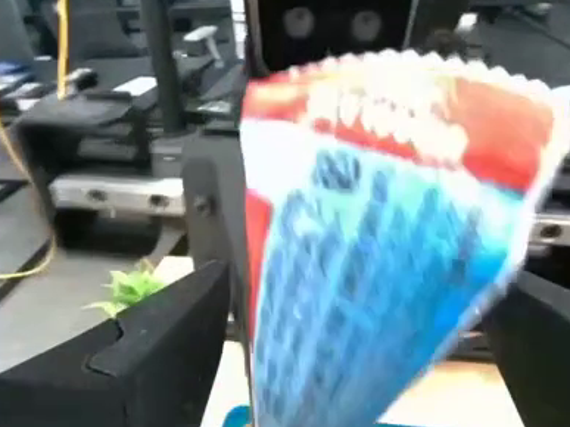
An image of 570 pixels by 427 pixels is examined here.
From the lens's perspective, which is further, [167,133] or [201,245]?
[167,133]

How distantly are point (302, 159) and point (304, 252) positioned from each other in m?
0.014

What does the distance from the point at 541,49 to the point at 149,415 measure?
13.759ft

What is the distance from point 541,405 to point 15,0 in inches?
161.99

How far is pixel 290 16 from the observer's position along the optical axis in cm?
13.4

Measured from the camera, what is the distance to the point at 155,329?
0.239ft

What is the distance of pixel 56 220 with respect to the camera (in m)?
0.166

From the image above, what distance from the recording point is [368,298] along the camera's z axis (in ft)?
0.217

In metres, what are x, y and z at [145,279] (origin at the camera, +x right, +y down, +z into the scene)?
(-0.166, 0.078, 0.574)

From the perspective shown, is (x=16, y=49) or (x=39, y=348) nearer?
(x=39, y=348)

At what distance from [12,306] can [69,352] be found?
242.9 cm

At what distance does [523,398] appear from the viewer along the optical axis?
0.087 meters

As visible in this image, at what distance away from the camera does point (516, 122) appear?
53mm

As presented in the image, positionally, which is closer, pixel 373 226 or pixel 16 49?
pixel 373 226

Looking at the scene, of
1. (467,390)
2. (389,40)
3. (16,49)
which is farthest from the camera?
(16,49)

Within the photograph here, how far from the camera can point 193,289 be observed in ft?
0.295

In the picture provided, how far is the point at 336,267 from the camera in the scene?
6.5cm

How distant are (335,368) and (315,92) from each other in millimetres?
43

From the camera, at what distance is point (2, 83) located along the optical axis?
6.971ft

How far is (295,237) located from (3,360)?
86.39 inches

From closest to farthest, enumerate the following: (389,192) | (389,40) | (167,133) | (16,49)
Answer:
(389,192)
(389,40)
(167,133)
(16,49)

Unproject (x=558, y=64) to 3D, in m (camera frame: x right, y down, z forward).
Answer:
(2.058, -1.123, 3.468)

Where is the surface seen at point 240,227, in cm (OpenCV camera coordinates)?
(-1.2, 0.4, 12.9)
